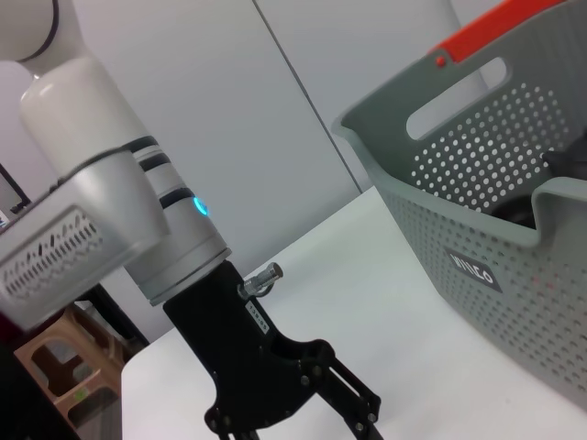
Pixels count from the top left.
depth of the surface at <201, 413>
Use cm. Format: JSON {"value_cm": 57.0}
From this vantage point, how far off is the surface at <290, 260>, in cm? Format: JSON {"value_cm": 75.7}
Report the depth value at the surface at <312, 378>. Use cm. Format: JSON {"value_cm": 33.0}
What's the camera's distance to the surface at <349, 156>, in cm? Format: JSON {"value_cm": 80.9}
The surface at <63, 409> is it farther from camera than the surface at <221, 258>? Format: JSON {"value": true}
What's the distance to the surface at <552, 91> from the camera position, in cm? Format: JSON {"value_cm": 52.4}
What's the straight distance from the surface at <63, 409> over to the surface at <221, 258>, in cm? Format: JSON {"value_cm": 211.3}
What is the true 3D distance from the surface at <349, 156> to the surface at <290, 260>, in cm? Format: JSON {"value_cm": 18.0}
